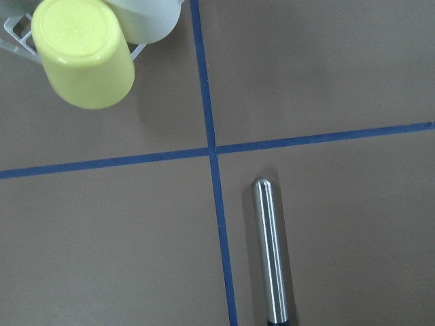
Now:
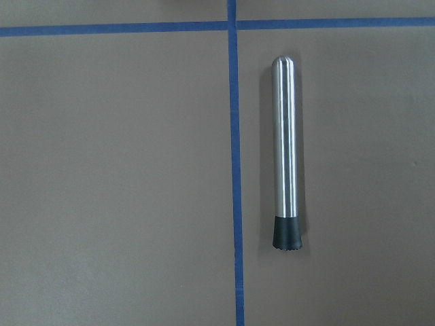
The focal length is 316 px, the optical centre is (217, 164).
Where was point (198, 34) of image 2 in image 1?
[182, 162]
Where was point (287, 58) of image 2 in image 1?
[265, 181]
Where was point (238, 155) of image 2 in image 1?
[229, 266]
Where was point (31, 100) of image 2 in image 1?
[34, 234]
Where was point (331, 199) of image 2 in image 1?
[317, 297]
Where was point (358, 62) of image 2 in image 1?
[331, 172]
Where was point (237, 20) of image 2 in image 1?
[217, 145]
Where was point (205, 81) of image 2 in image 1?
[192, 203]
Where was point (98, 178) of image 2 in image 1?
[101, 297]
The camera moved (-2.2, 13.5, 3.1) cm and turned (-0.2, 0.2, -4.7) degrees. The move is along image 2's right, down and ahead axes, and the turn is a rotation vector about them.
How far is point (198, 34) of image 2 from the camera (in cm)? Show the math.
Same point in image 1: (182, 162)
Lens distortion: small
Without the rotation = (182, 162) rotated by (0.2, -0.2, 4.7) degrees = (181, 158)
Shift in y = 158 − 34 = 124 px
Pixels from centre = 158 − 164 = -6 px
Depth = (focal length × move down − pixels from centre × move ahead) ÷ shift = (316 × 13.5 − (-6) × 3.1) ÷ 124 = (4266 − (-18.6)) ÷ 124 = 4284.6 ÷ 124 = 34.6 cm
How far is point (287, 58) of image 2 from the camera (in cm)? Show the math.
Same point in image 1: (265, 181)
Lens distortion: small
Without the rotation = (265, 181) rotated by (0.2, -0.2, 4.7) degrees = (262, 184)
Shift in y = 184 − 58 = 126 px
Pixels from centre = 184 − 164 = 20 px
Depth = (focal length × move down − pixels from centre × move ahead) ÷ shift = (316 × 13.5 − 20 × 3.1) ÷ 126 = (4266 − 62) ÷ 126 = 4204 ÷ 126 = 33.4 cm
